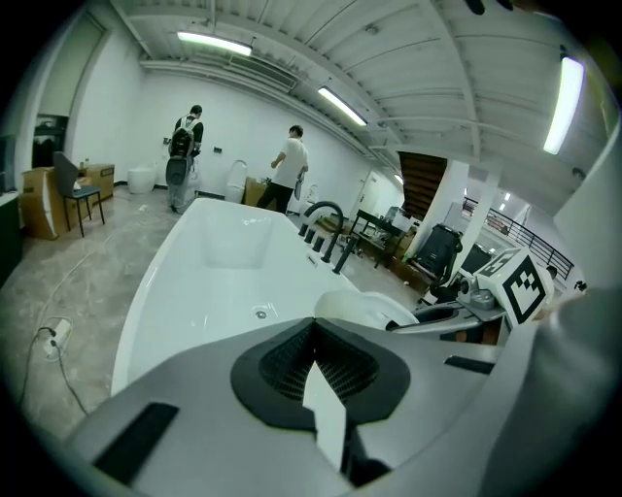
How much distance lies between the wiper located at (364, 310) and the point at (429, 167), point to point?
approx 4.71 m
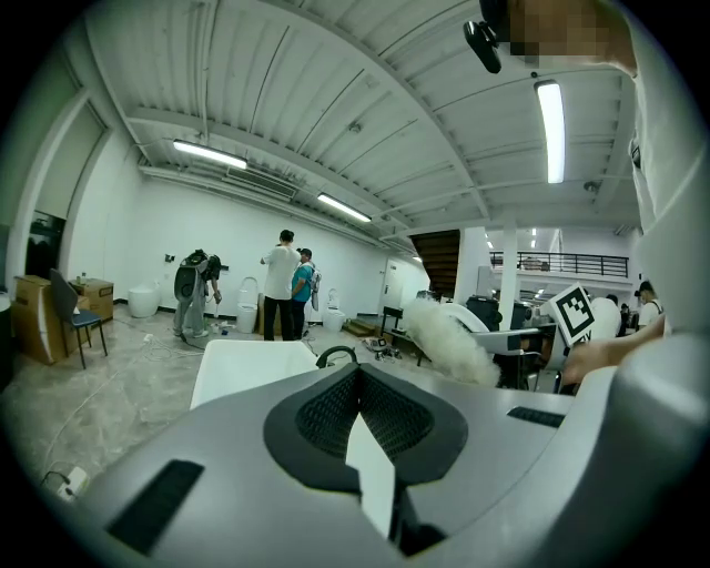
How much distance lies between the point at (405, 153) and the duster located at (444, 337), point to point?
approx 2.56 m
